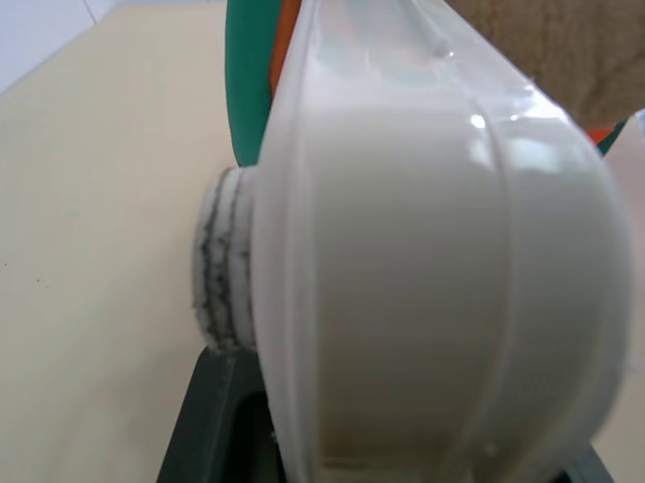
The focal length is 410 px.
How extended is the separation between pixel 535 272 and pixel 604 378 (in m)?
0.02

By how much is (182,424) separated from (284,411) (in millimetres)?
16

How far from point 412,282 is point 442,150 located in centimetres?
1.9

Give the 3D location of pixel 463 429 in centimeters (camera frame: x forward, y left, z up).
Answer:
(6.1, -2.1, -2.9)

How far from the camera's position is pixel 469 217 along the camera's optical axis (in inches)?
2.10

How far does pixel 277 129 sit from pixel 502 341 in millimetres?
45

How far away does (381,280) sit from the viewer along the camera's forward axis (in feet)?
0.18

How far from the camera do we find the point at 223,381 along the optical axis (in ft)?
0.22

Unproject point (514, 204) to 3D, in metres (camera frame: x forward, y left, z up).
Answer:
(0.053, -0.025, 0.005)

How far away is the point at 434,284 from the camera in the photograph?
0.06m

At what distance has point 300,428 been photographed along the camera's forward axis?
0.06 m

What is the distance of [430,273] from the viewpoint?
0.06 m

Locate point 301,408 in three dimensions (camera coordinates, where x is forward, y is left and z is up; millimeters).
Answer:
(60, 3, -25)

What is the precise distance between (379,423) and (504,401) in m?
0.02

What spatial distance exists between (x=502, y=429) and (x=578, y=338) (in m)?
0.02

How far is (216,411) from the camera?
6.4 centimetres

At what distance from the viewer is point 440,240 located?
54 millimetres

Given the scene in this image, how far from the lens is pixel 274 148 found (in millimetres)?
61
